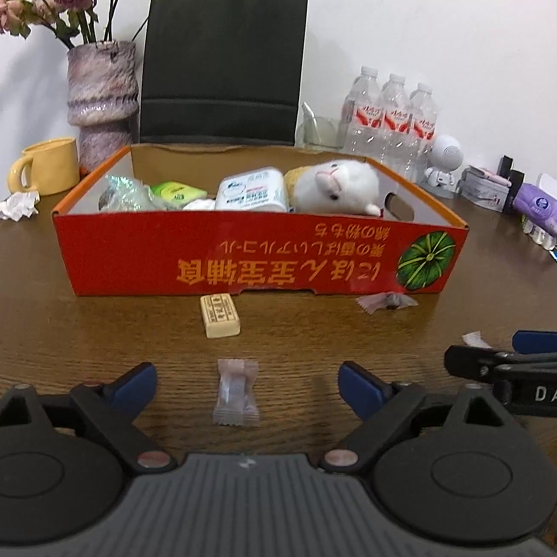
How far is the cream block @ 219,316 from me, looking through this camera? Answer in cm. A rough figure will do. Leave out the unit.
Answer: 21
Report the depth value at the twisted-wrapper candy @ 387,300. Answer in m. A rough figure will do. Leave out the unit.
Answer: 0.24
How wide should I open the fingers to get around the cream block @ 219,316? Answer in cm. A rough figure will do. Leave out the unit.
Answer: 2
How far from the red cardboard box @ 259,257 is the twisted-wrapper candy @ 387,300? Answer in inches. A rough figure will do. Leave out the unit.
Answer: 4
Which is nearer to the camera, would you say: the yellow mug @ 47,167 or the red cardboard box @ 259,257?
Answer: red cardboard box
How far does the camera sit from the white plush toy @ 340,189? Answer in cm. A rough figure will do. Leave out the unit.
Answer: 25
